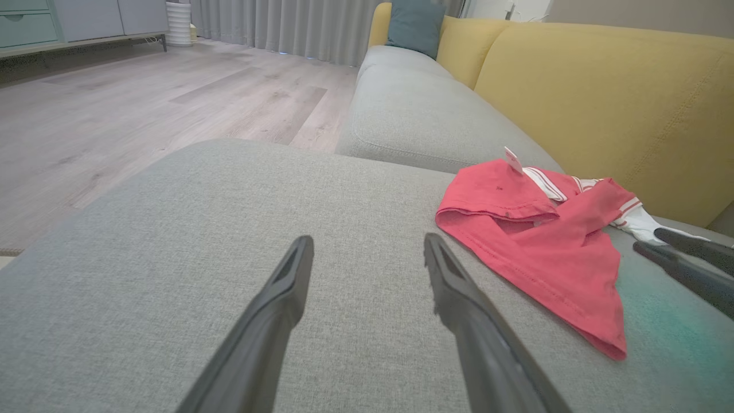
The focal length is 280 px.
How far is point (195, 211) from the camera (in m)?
0.273
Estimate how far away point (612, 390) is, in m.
0.190
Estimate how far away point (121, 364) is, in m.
0.161
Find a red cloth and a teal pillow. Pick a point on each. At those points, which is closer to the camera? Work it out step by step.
Red cloth: at (554, 257), depth ~ 26.8 cm
Teal pillow: at (416, 15), depth ~ 232.7 cm
Comparison: 26.8 < 232.7
Answer: red cloth
